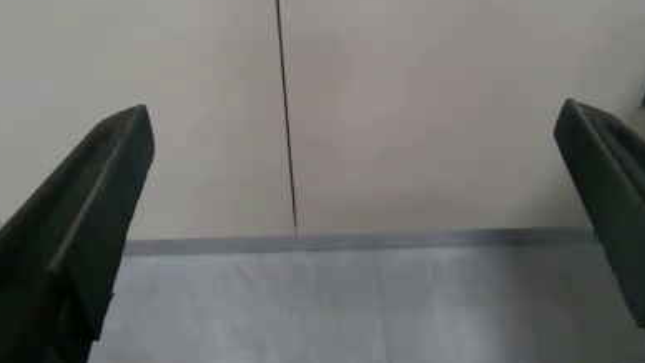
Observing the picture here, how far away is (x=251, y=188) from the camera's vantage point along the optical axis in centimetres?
70.7

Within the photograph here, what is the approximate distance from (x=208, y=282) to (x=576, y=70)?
23.88 inches

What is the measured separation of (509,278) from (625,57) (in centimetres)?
41.4

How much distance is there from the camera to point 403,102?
2.002 feet

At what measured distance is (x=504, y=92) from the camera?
607 millimetres

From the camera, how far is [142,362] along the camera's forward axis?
2.578ft

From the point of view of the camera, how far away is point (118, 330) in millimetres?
817

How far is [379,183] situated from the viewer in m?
0.714

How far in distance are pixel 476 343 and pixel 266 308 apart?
1.032 feet

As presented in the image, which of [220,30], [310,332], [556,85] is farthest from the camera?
[310,332]

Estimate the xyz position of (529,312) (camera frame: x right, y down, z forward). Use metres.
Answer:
(0.314, 0.197, 0.838)

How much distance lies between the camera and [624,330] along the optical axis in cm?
81.5

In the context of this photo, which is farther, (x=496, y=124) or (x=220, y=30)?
(x=496, y=124)

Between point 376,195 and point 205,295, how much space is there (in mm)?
324

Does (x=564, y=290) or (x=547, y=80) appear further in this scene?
(x=564, y=290)

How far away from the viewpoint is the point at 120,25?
512 mm

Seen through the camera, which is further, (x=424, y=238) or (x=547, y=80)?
(x=424, y=238)

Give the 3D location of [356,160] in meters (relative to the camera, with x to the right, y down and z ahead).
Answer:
(0.042, -0.027, 0.678)

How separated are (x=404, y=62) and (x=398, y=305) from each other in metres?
0.423

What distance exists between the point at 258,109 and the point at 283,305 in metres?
0.364

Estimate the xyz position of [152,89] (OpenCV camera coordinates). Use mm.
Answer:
(-182, -99, 572)

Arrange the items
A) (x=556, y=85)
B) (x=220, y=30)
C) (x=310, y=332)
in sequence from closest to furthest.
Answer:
(x=220, y=30)
(x=556, y=85)
(x=310, y=332)

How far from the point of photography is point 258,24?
1.712 feet
